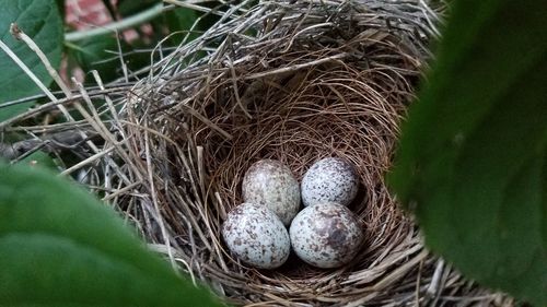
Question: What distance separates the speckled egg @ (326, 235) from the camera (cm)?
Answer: approx. 28.7 cm

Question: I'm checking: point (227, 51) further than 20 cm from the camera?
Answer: yep

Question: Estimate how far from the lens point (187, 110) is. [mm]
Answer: approx. 295 mm

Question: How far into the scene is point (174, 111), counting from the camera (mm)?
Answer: approx. 294 mm

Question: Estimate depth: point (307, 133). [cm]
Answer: approx. 32.6 cm

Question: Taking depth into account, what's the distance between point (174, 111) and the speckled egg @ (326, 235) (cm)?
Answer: approx. 5.4 cm

